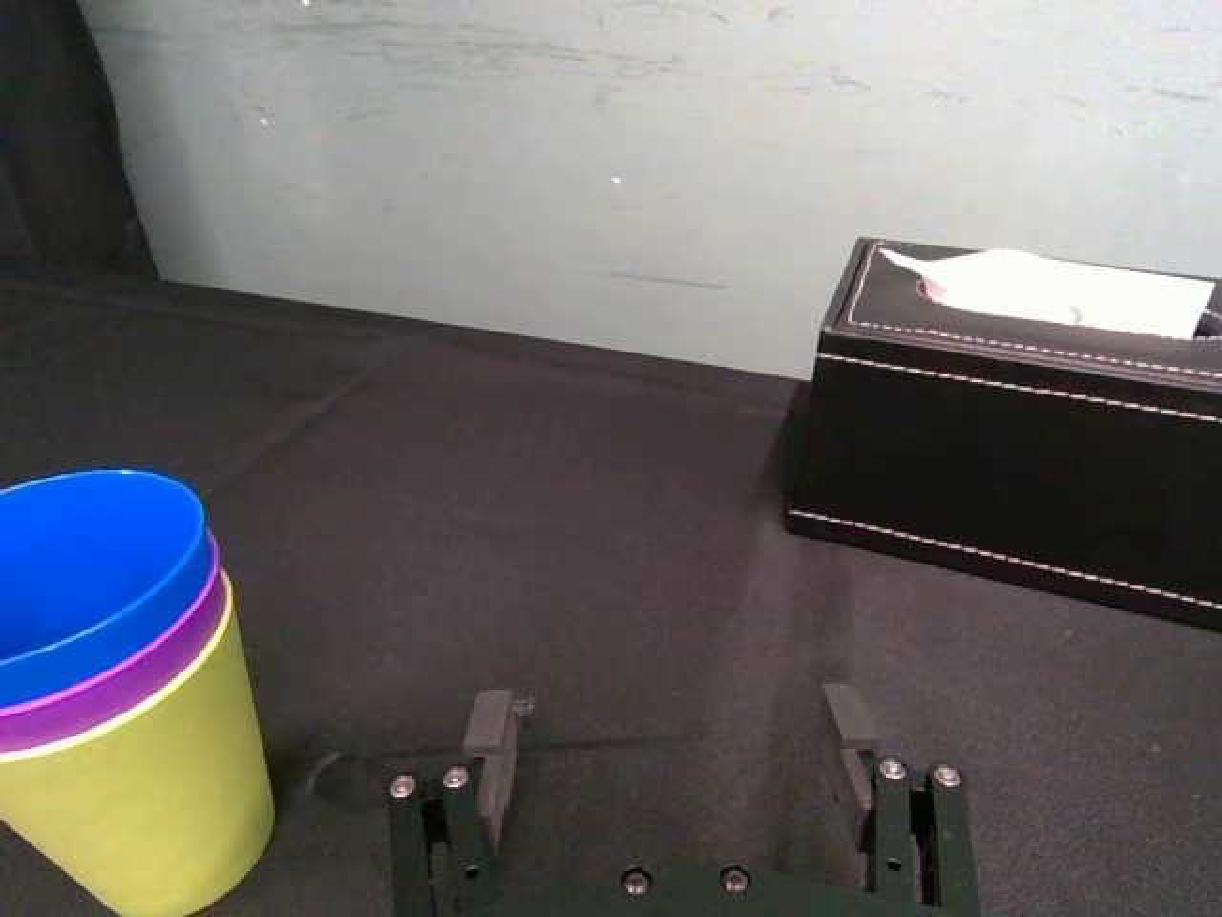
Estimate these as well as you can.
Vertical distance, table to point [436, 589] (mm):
0
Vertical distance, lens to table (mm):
208
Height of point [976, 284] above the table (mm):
100
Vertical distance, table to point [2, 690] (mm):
102
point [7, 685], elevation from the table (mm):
103
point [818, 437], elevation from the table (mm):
51
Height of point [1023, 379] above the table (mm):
90
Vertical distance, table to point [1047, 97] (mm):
129
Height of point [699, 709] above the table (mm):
0
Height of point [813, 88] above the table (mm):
126
